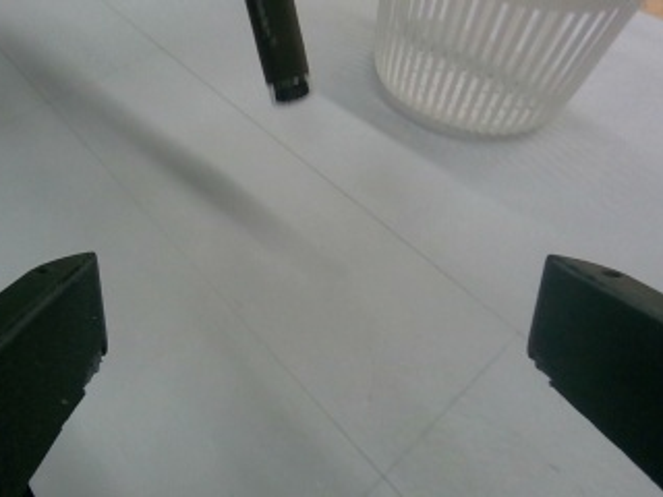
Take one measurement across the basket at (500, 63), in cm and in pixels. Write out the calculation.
Physical size ≈ 12.1 cm
Edges: (376, 68), (593, 68)
Size in the image = 593 - 376 = 217 px
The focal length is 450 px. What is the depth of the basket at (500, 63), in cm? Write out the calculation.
Distance from the camera = focal length · physical size / size in the image = 450 · 12.1 / 217 = 25.1 cm
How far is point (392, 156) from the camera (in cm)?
27.0
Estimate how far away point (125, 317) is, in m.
0.217
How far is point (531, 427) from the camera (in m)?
0.184
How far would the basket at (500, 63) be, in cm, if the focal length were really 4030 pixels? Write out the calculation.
Distance from the camera = focal length · physical size / size in the image = 4030 · 12.1 / 217 = 224.7 cm
